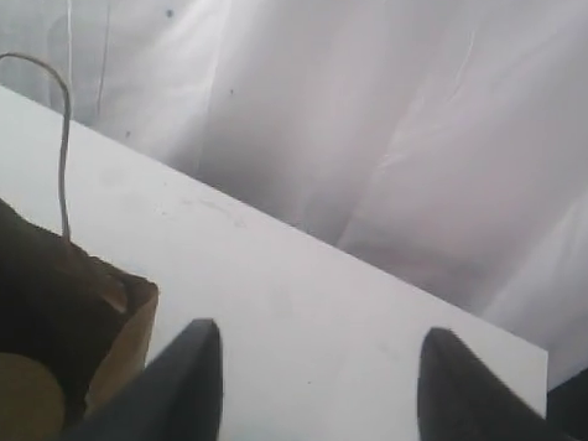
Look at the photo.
<question>Range to the point at x=503, y=40, in inches? Number only.</question>
<answer>26.0</answer>
<question>Now determine: the point at x=192, y=229 or the point at x=567, y=36, which is farther from the camera?</question>
<answer>point at x=192, y=229</answer>
<question>I'm trying to figure out if the point at x=488, y=73 or the point at x=134, y=169 is closer to the camera. Which?</question>
<answer>point at x=488, y=73</answer>
